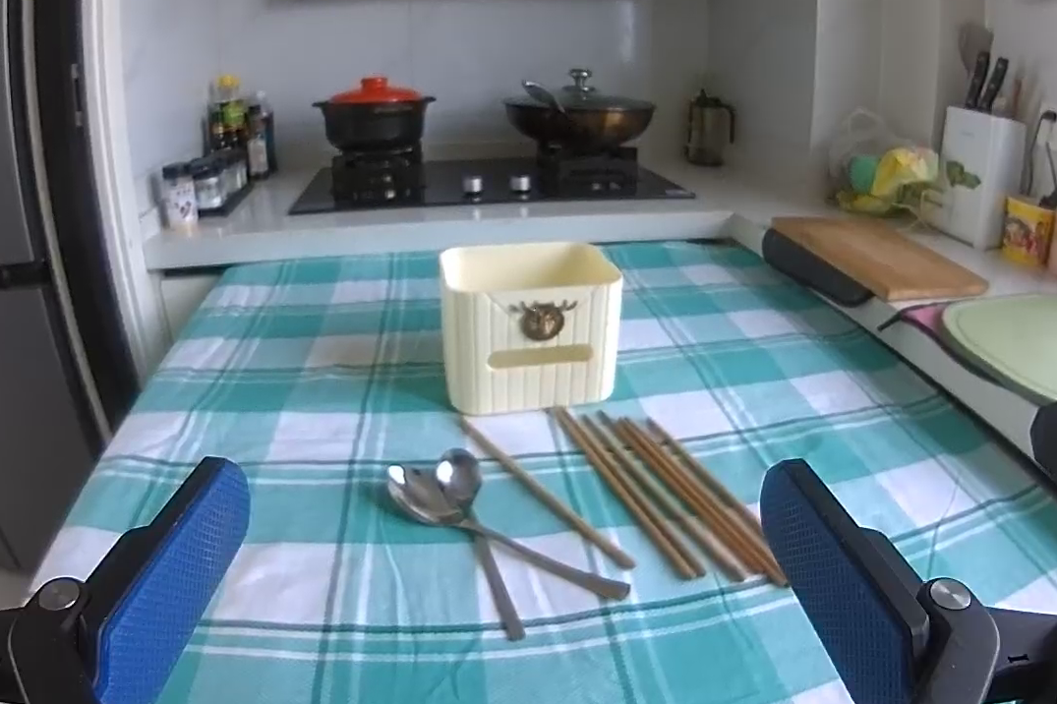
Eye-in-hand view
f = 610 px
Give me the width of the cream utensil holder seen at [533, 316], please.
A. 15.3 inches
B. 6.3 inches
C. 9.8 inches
B
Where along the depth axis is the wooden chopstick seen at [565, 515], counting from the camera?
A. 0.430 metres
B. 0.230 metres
A
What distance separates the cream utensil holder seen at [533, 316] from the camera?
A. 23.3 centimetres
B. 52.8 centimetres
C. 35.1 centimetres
B
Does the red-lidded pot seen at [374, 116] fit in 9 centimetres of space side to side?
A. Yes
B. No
B
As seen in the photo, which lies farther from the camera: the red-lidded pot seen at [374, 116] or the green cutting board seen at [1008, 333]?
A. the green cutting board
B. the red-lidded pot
B
